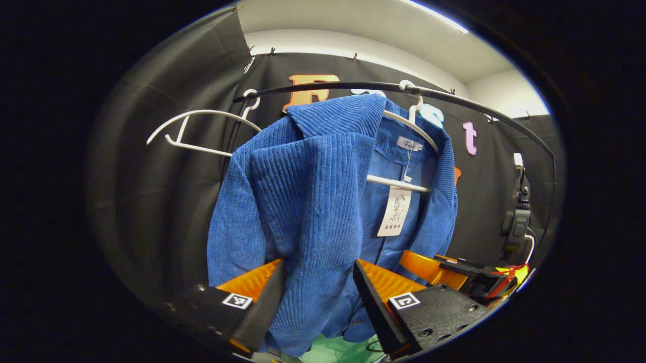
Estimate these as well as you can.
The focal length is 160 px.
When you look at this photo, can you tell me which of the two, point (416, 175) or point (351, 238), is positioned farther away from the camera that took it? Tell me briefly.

Point (416, 175), by depth.

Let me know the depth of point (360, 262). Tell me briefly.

It's roughly 0.125 m from the lens.

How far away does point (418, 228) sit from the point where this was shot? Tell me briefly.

Looks like 0.208 m.

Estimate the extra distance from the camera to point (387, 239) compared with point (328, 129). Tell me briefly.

Something like 0.104 m.

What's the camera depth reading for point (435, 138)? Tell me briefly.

0.211 m or so.

